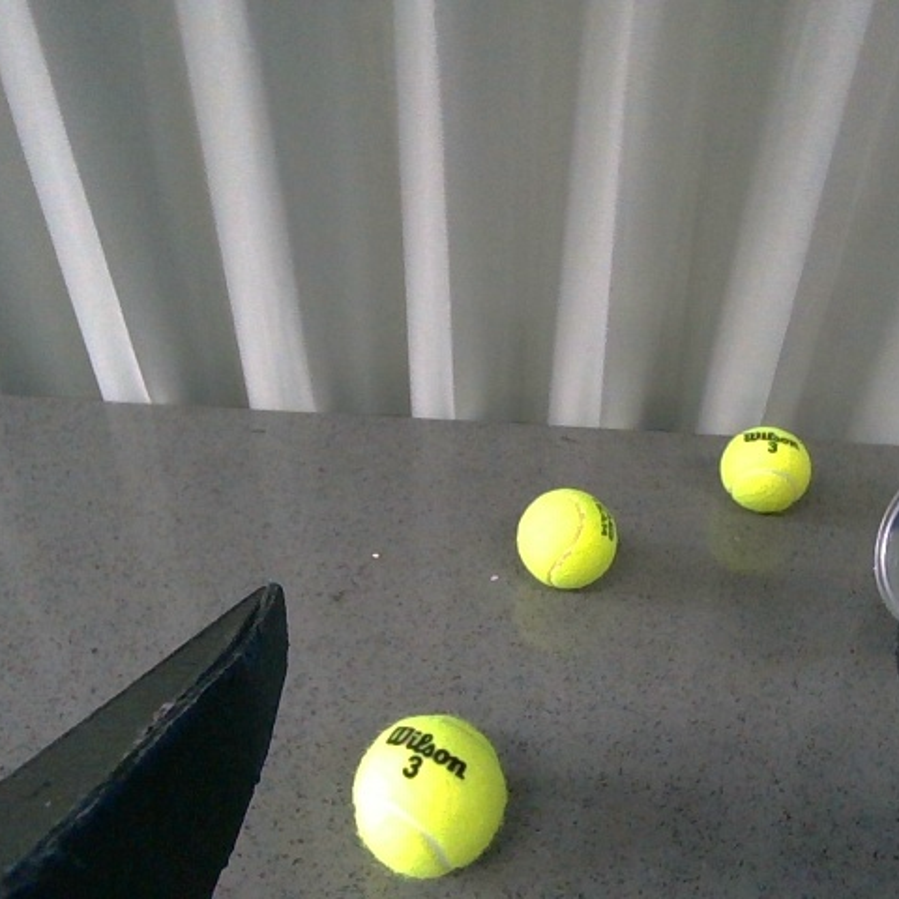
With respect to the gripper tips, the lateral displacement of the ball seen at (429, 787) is 1.8 in to the left.
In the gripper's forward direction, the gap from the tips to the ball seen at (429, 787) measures 4.9 in.
